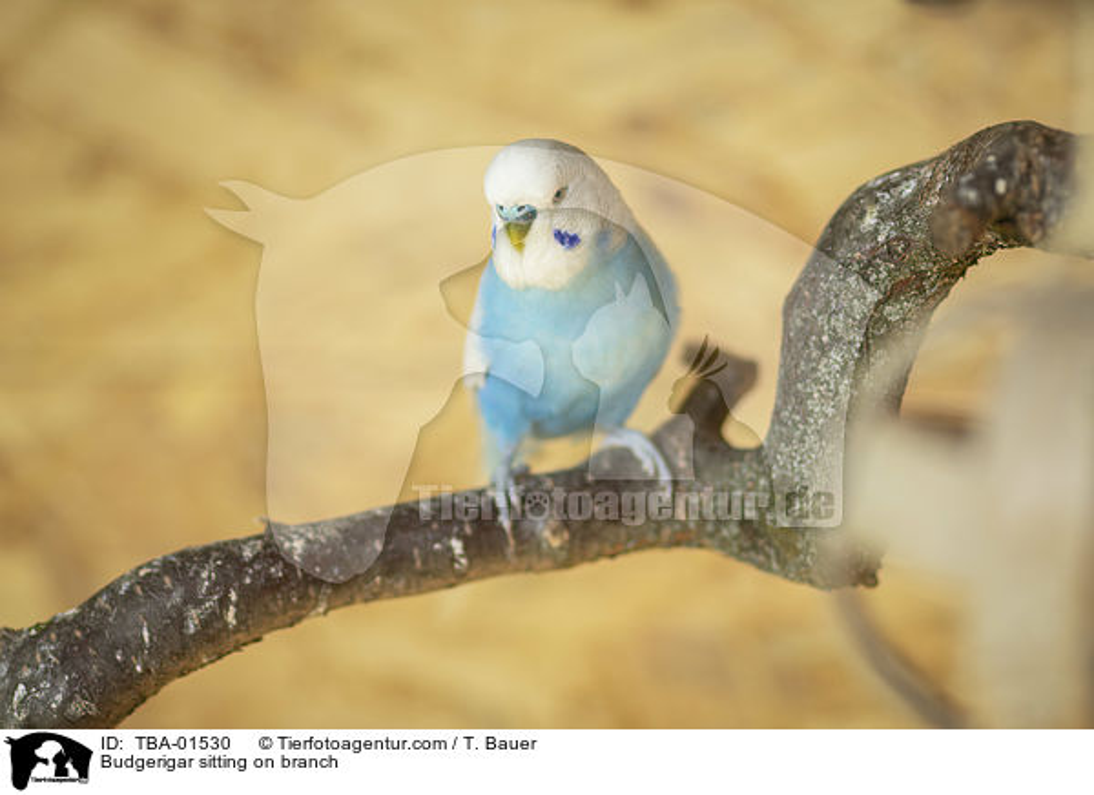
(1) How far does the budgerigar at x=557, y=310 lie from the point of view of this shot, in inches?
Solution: 13.6 inches
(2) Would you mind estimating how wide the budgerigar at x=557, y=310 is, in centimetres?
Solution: 5.4 centimetres
